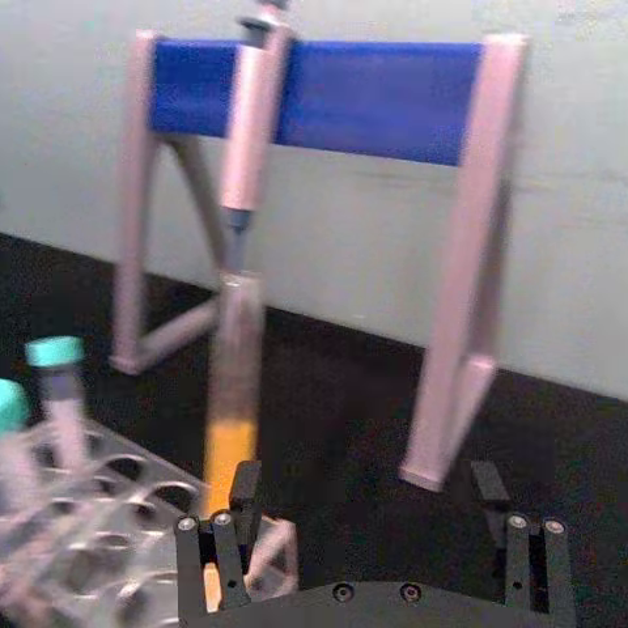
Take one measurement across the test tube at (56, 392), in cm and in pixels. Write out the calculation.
Real span ≈ 7.0 cm
Edges: (54, 336), (60, 467)
Apparent span = √((60 - 54)² + (467 - 336)²) = 131 px
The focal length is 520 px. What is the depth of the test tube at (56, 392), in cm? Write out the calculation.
Depth = focal length × real span / apparent span = 520 × 7.0 / 131 = 27.8 cm
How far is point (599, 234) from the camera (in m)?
0.40
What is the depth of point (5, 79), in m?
0.65
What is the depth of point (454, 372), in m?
0.32
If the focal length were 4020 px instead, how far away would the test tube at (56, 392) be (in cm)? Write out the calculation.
Depth = focal length × real span / apparent span = 4020 × 7.0 / 131 = 214.8 cm
